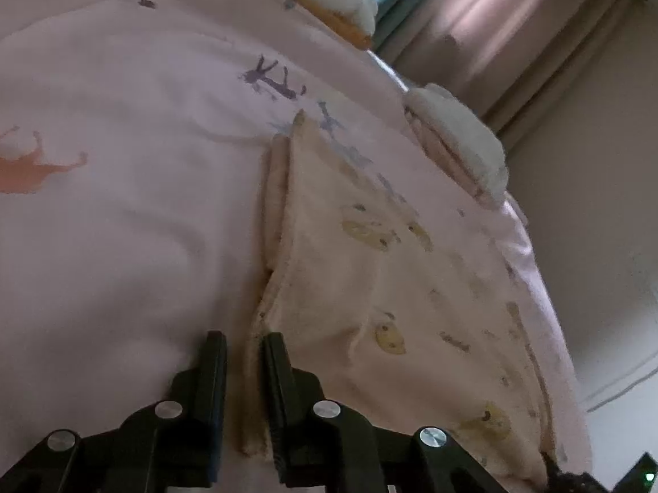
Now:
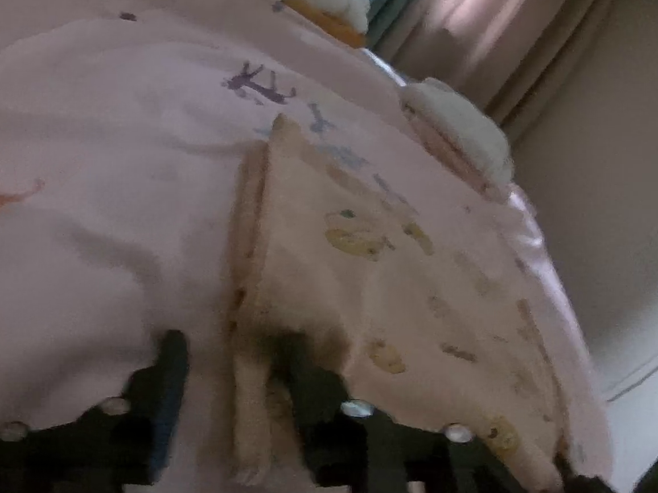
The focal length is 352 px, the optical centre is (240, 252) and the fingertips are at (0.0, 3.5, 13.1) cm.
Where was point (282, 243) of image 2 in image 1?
[304, 230]
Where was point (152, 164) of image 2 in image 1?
[181, 148]
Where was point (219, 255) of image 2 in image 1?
[247, 238]
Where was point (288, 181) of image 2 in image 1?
[306, 174]
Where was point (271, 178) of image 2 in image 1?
[294, 170]
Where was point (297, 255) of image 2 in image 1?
[316, 241]
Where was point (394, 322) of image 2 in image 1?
[399, 308]
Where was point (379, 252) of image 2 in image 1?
[388, 243]
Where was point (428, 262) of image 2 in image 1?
[428, 258]
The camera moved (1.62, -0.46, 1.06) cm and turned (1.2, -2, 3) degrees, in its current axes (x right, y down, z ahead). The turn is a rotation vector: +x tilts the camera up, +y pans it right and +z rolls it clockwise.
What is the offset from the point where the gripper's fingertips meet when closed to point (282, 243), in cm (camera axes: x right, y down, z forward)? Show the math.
In image 1: (304, 230)
Lens distortion: small
Without the rotation = (304, 230) rotated by (-1.2, 2, -3) degrees = (316, 234)
Parallax in x = 316 − 282 = 34 px
Pixels from centre = 316 − 240 = 76 px
Depth = (focal length × move right − pixels from centre × move ahead) / parallax = (352 × 1.62 − 76 × 1.06) / 34 = (570.24 − 80.56) / 34 = 489.68 / 34 = 14.4 cm
Right of the camera = (x − centre x) × depth / focal length = (282 − 240) × 14.4 / 352 = 1.7 cm
Down from the camera = (y − centre y) × depth / focal length = (243 − 252) × 14.4 / 352 = -0.4 cm
Offset = (right, down, depth) − fingertips = (1.7, -0.4, 14.4) − (0.0, 3.5, 13.1) = (1.7, -3.9, 1.3) cm
Would closing now pinch that exact spot? no
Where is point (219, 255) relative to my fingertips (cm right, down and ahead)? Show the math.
In image 1: (247, 238)
Lens distortion: small
Without the rotation = (247, 238) rotated by (-1.2, 2, -3) degrees = (259, 245)
Parallax in x = 259 − 219 = 40 px
Pixels from centre = 259 − 240 = 19 px
Depth = (focal length × move right − pixels from centre × move ahead) / parallax = (352 × 1.62 − 19 × 1.06) / 40 = (570.24 − 20.14) / 40 = 550.1 / 40 = 13.8 cm
Right of the camera = (x − centre x) × depth / focal length = (219 − 240) × 13.8 / 352 = -0.8 cm
Down from the camera = (y − centre y) × depth / focal length = (255 − 252) × 13.8 / 352 = 0.1 cm
Offset = (right, down, depth) − fingertips = (-0.8, 0.1, 13.8) − (0.0, 3.5, 13.1) = (-0.8, -3.4, 0.7) cm
Would closing now pinch that exact spot? no
